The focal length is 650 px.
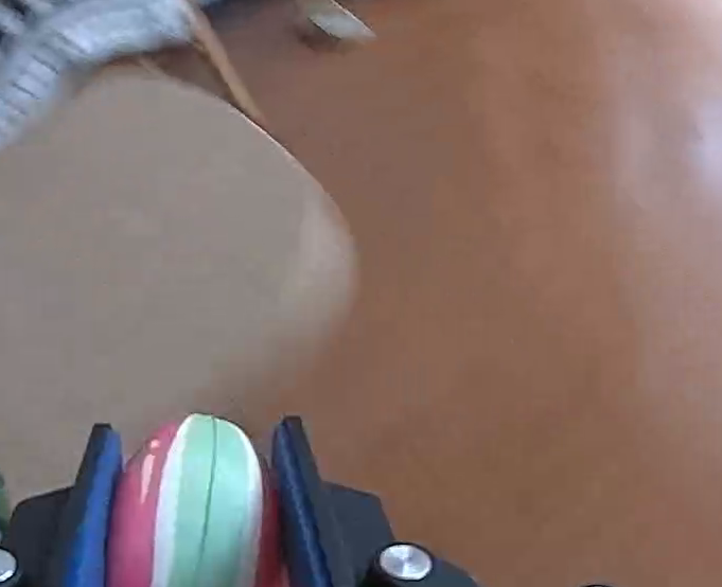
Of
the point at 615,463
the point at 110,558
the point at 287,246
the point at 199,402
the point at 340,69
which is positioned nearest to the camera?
the point at 110,558

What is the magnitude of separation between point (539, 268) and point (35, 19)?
3.160 ft

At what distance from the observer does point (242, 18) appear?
1937mm

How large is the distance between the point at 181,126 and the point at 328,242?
200 mm

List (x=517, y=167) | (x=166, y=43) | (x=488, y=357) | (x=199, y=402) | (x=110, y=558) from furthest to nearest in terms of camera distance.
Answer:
(x=166, y=43)
(x=517, y=167)
(x=488, y=357)
(x=199, y=402)
(x=110, y=558)

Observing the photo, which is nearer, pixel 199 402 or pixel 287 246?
pixel 199 402

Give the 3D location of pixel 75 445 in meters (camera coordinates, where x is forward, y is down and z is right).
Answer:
(0.261, 0.068, -0.123)

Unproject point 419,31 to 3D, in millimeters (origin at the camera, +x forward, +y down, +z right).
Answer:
(1479, -620, 163)

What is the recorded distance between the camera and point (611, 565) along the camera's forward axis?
590 mm

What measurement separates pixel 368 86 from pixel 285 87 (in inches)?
9.31

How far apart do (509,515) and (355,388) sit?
273 millimetres

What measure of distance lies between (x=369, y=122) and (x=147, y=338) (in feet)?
3.419

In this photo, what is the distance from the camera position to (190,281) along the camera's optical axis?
1.039 feet

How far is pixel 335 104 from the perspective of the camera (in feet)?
4.466

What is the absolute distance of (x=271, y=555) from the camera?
0.110 metres

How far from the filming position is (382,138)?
1215 millimetres

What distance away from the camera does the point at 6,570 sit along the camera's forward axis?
0.077m

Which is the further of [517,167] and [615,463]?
[517,167]

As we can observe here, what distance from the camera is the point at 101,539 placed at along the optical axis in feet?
0.320

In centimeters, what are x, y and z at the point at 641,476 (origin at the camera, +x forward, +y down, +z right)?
(64.5, 19.2, 31.5)

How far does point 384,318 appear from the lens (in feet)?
2.998

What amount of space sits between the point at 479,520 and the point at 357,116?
0.877 m

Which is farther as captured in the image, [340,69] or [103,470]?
[340,69]
